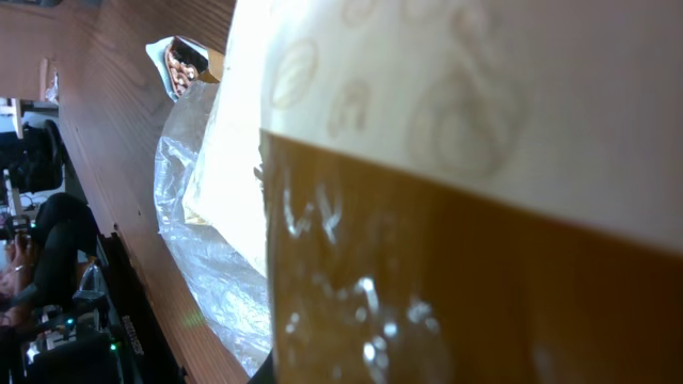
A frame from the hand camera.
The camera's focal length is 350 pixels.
From the viewpoint of this photo, the spot at pixel [33, 89] is 60.9 centimetres away.
When the spot at pixel [174, 321] and the spot at pixel [624, 147] are compared by camera distance, the farther is the spot at pixel [174, 321].
The spot at pixel [121, 336] appears at a camera distance of 30.4 centimetres.
The spot at pixel [48, 176] lies at roughly 287.4 centimetres from the camera.
Seen from the camera, of the spot at pixel [181, 281] and the spot at pixel [600, 56] the further one is the spot at pixel [181, 281].
From the spot at pixel [33, 89] to the spot at pixel [624, 147] it is 82.4 centimetres.
Going straight from the spot at pixel [174, 321] to the spot at pixel [48, 176] covers 346.1 centimetres.
